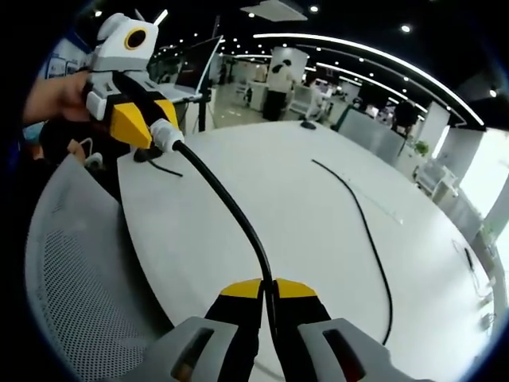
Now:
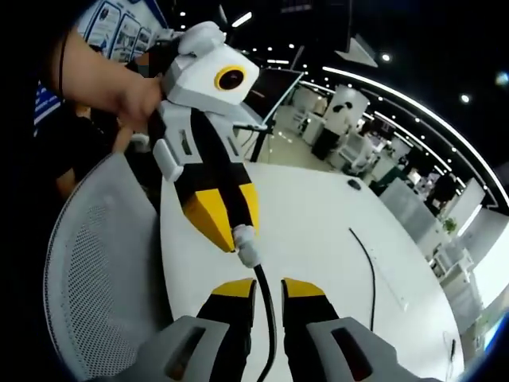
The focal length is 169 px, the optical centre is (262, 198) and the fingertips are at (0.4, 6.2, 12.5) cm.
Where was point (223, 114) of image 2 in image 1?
[139, 70]
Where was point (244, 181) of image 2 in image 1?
[159, 98]
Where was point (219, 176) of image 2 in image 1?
[134, 97]
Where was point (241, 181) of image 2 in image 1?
[156, 98]
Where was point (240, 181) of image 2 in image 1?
[155, 98]
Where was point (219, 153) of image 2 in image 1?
[136, 88]
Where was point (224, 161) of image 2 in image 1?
[140, 90]
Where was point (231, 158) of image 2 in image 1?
[146, 89]
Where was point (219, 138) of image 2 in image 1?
[135, 81]
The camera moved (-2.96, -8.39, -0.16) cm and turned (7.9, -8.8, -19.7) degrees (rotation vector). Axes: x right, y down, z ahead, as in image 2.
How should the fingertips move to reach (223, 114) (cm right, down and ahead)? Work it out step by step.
Match in image 1: (139, 70)
Lens distortion: too large to triangulate
Depth ≈ 16.0 cm
Right of the camera ≈ -4.1 cm
Down from the camera ≈ -8.8 cm
Offset = (right, down, depth) - fingertips = (-4.1, -8.8, 16.0) - (0.4, 6.2, 12.5) = (-4.5, -15.0, 3.5) cm
Is that point where the fingertips would close? no
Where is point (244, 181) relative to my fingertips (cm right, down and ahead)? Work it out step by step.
Match in image 1: (159, 98)
Lens distortion: too large to triangulate
Depth ≈ 14.1 cm
Right of the camera = (x - centre x) × depth / focal length = (244 - 262) × 14.1 / 169 = -1.5 cm
Down from the camera = (y - centre y) × depth / focal length = (181 - 198) × 14.1 / 169 = -1.4 cm
Offset = (right, down, depth) - fingertips = (-1.5, -1.4, 14.1) - (0.4, 6.2, 12.5) = (-1.9, -7.6, 1.6) cm
Is that point where the fingertips would close? no
